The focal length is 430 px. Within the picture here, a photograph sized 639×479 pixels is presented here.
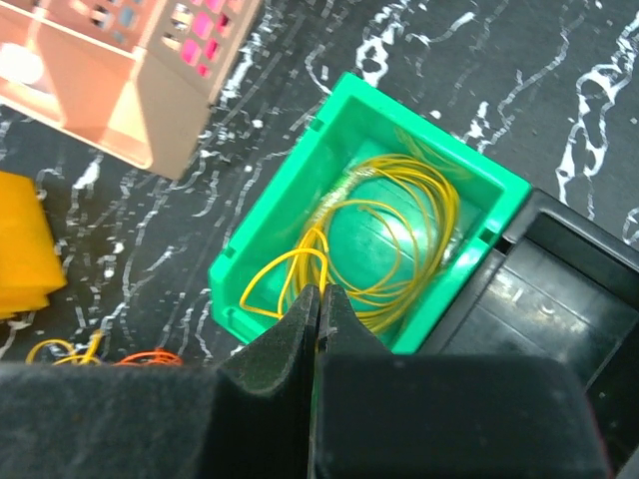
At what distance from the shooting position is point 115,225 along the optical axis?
36.6cm

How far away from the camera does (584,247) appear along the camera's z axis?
0.220 m

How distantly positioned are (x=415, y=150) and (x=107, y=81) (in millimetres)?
250

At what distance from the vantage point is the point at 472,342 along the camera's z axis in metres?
0.288

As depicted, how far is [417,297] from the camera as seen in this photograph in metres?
0.267

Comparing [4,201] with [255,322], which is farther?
[4,201]

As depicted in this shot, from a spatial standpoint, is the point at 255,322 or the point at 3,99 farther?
the point at 3,99

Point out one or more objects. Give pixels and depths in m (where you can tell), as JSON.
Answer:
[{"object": "separate yellow cable coil", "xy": [389, 225]}, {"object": "green bin", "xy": [282, 178], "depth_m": 0.249}]

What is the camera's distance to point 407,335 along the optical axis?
0.226 m

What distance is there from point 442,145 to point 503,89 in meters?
0.110

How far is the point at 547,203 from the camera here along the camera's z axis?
21.3cm

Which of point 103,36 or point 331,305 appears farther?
point 103,36

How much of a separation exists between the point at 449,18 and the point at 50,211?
0.362m

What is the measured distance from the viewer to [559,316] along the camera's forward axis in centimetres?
27.6

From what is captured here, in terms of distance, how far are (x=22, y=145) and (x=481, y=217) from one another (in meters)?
0.392

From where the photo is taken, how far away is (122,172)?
369 mm

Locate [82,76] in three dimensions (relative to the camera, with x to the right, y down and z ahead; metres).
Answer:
(-0.174, -0.120, 0.327)

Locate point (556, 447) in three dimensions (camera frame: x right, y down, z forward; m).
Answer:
(0.016, 0.014, 0.028)
